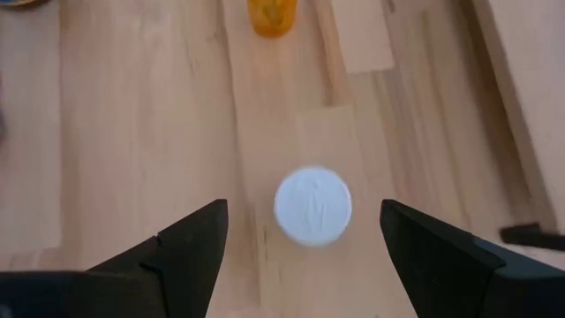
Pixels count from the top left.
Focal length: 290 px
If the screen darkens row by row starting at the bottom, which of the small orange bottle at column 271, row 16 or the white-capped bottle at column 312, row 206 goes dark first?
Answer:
the white-capped bottle
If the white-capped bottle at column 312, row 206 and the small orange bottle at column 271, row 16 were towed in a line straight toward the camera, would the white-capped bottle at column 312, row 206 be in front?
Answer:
yes
